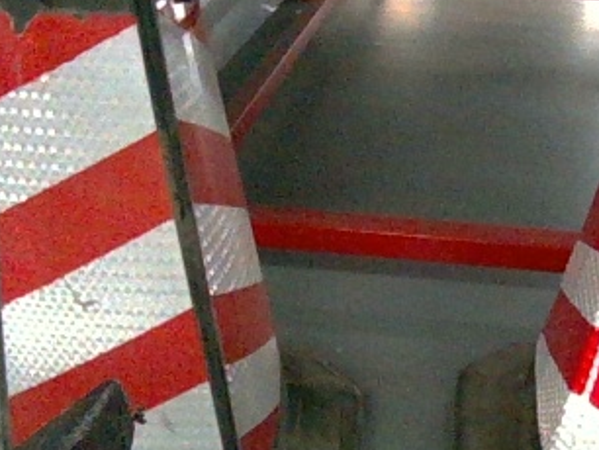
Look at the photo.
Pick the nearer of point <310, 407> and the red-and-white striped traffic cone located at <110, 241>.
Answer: The red-and-white striped traffic cone located at <110, 241>, by the look of it.
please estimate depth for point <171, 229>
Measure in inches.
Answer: Depth: 21.3 in.
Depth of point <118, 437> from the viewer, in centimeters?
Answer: Looks like 9.8 cm.
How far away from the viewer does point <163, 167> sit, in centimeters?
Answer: 52.3 cm, roughly.
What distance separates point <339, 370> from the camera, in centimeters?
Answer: It's 87.2 cm away.
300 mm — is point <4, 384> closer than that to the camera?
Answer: No
